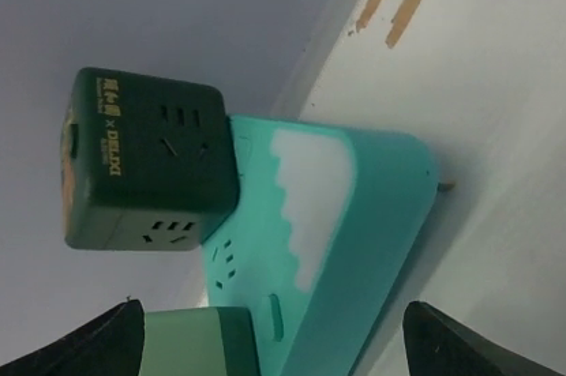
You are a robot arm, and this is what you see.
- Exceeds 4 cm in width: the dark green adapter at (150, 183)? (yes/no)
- yes
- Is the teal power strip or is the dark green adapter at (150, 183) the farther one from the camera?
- the dark green adapter
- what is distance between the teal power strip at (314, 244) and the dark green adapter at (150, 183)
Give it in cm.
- approximately 6.8 cm
